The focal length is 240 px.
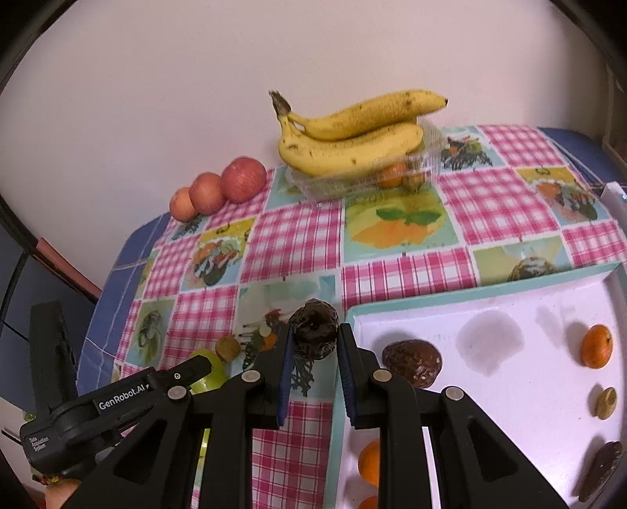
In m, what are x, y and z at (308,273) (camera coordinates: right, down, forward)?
(-0.004, 0.004, 0.232)

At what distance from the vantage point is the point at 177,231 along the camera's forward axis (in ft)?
1.379

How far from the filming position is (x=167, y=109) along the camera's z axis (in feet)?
1.006

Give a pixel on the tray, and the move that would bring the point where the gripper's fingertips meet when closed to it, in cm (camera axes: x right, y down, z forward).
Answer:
(470, 292), offset (10.8, -2.1, 1.0)

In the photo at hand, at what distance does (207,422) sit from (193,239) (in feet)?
1.190

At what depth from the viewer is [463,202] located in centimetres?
20.4

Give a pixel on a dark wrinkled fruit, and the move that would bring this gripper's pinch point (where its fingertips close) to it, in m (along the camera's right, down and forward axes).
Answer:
[316,333], offset (0.001, -0.004, -0.011)

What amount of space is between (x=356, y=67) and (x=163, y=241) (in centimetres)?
46.3

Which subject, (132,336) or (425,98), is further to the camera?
(132,336)

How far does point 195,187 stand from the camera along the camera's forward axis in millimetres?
356

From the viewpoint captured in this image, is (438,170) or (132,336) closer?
(438,170)

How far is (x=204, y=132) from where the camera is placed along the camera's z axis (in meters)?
0.351

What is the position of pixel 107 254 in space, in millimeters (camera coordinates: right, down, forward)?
(-799, -57, 683)

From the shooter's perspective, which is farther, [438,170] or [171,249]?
[171,249]

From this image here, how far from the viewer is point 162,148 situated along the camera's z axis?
14.82 inches

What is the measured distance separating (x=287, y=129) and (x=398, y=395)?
26.9 centimetres

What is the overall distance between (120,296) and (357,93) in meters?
0.592

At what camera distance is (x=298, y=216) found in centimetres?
29.0

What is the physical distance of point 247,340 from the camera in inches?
8.79
